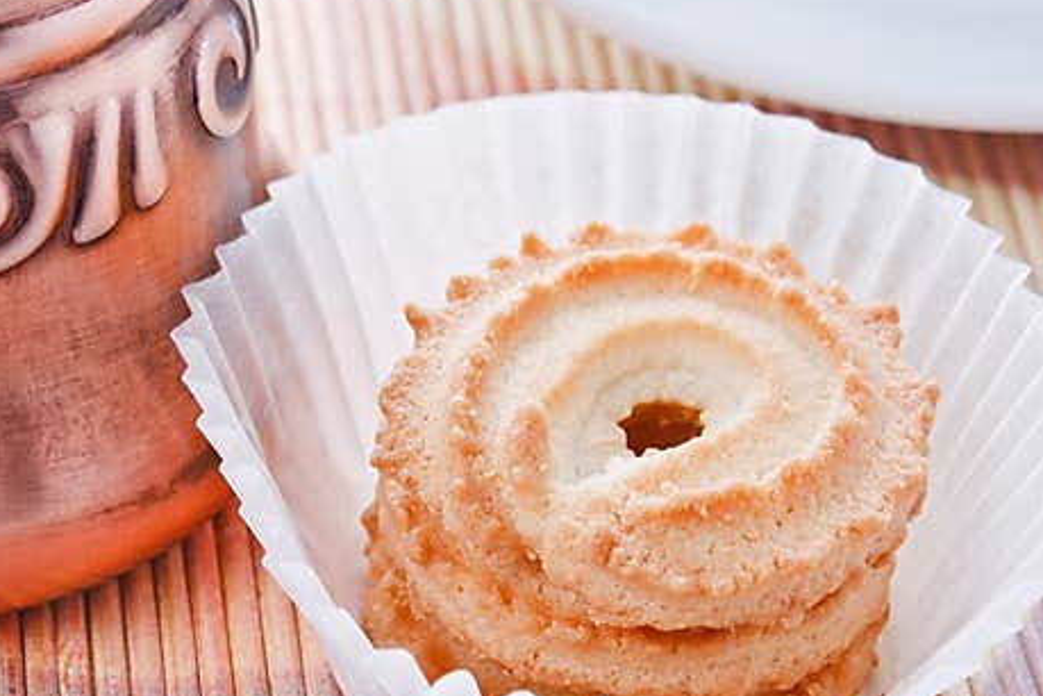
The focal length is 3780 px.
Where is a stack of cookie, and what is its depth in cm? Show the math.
Location: (646, 481)
Edges: (378, 490), (923, 476)
Size in pixels = √((923 − 378)² + (490 − 476)²) = 545 px
Physical size ≈ 4.5 cm
Depth = focal length × physical size / size in pixels = 3780 × 4.5 / 545 = 31.2 cm
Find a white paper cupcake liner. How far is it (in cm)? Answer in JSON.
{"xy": [626, 176], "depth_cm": 35.5}
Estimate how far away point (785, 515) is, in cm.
30.5
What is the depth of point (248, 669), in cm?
32.9
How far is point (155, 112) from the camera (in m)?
0.316
